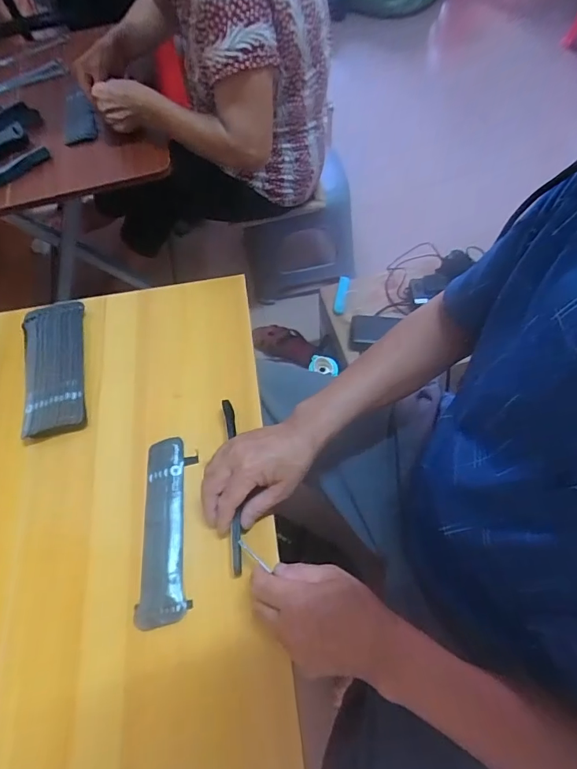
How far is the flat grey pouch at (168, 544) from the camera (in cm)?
47.9
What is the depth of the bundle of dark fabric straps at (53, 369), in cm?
58.6
